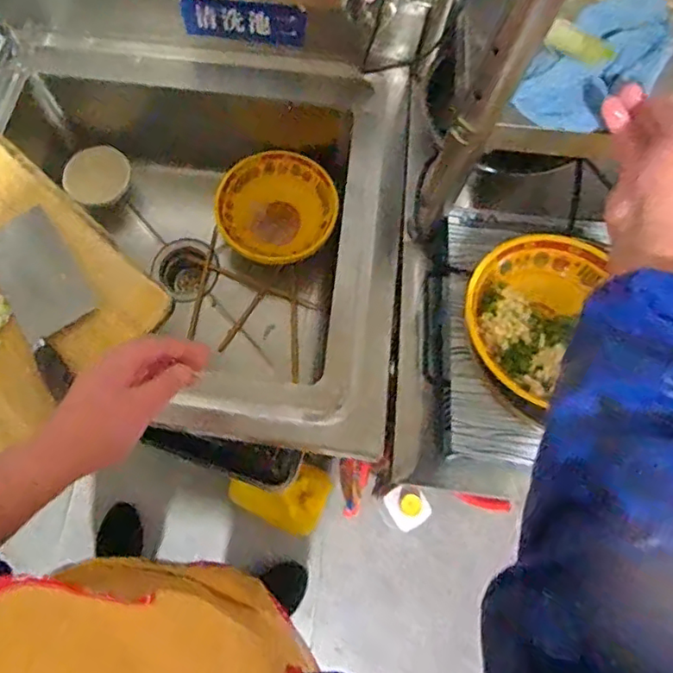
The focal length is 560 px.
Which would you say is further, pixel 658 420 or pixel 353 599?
pixel 353 599

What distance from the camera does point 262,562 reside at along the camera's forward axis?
4.403 feet

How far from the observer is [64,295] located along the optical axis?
63.8cm

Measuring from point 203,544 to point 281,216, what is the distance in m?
0.819

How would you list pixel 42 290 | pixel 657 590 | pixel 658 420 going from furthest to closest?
1. pixel 42 290
2. pixel 658 420
3. pixel 657 590

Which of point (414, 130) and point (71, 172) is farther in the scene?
point (71, 172)

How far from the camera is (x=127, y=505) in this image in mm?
1280

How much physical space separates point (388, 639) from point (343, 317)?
0.849m

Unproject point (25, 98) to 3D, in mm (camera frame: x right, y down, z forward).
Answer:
(-491, -373, 795)

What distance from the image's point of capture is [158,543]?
1.290 metres

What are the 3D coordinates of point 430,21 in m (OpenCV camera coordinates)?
(0.124, -0.421, 0.708)

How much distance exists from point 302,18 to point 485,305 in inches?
18.76

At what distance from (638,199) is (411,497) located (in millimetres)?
872

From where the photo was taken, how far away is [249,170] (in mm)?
914

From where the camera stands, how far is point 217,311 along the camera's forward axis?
0.906 m

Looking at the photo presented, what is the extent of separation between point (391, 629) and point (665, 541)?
1099mm

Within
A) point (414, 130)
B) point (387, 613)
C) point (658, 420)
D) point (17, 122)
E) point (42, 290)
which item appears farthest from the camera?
point (387, 613)

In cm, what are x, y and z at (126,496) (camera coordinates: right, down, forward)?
(-47.7, 35.1, 128.2)

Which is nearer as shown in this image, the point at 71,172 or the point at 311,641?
the point at 71,172

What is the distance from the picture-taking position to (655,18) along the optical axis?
0.494 meters

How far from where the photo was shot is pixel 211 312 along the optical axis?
905mm

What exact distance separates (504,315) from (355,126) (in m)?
0.357

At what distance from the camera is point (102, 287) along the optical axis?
64.1 cm
